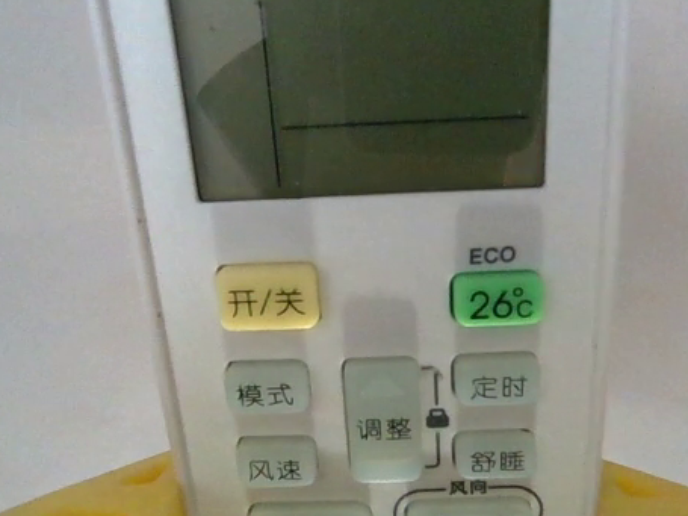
Operator: Is the distance from the camera to the spot at pixel 34,171 smaller than the distance from the camera to the spot at pixel 197,55? (Y/N)
Robot: N.
Operator: Estimate the distance between the camera and the spot at pixel 238,198. (in meters)
Robot: About 0.067 m.
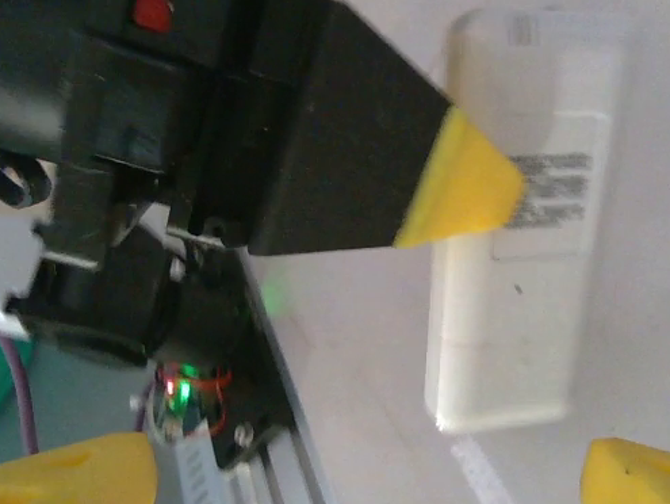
Operator: Is the distance from the camera to the spot at pixel 184,388 smaller than the distance from the camera to the spot at pixel 519,49? (Y/N)
Robot: N.
Operator: Estimate the distance between the camera and the spot at pixel 556,436. (in meters)
Robot: About 0.230 m.
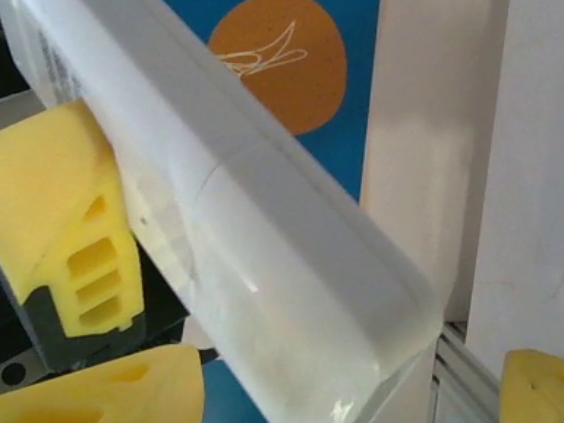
Operator: Is the distance from the camera to the spot at pixel 500,321 smaller than the distance from the camera to the spot at pixel 82,224? (Y/N)
Robot: N.
Operator: Estimate the distance between the camera and the spot at pixel 312,128. (in meters)
Robot: About 0.655 m.
